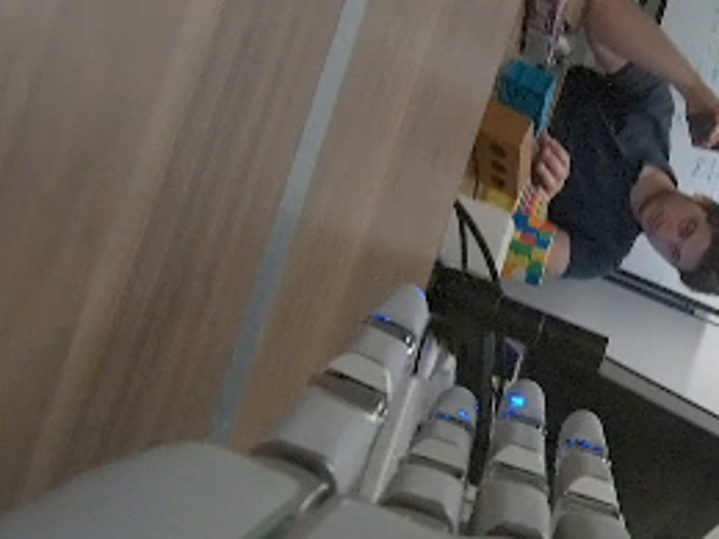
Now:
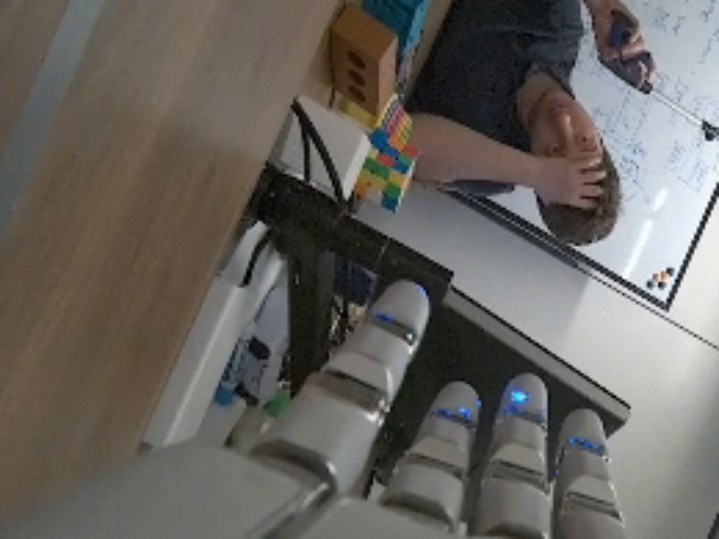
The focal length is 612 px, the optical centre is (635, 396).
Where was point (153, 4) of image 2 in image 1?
[359, 129]
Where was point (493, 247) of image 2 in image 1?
[618, 307]
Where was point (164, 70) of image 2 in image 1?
[366, 189]
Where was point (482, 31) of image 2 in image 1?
[591, 105]
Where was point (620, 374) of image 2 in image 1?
out of view
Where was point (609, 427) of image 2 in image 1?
out of view
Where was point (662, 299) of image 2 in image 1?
out of view
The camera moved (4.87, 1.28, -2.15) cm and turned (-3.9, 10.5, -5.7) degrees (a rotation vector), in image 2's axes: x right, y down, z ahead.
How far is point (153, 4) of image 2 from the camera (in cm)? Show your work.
In image 1: (359, 129)
Lens distortion: small, but non-square pixels can throw off triangulation
Depth by eye ~ 27.2 cm
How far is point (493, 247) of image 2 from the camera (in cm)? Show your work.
In image 1: (618, 307)
Lens distortion: small, but non-square pixels can throw off triangulation
Depth by eye ~ 217.8 cm
